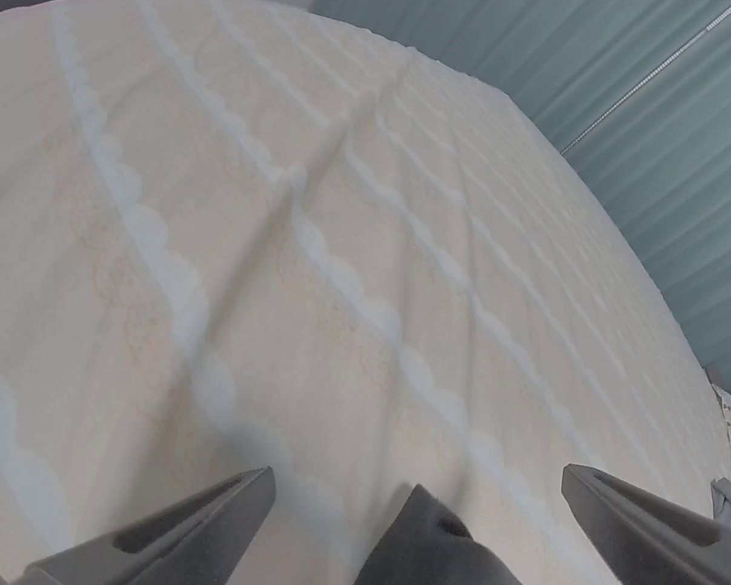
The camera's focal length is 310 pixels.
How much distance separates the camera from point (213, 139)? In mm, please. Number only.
156

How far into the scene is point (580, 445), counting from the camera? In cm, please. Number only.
17.5

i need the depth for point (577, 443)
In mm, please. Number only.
175

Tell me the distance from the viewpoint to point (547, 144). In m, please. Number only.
0.838

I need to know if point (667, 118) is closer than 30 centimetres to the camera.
no

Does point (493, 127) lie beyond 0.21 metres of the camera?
yes

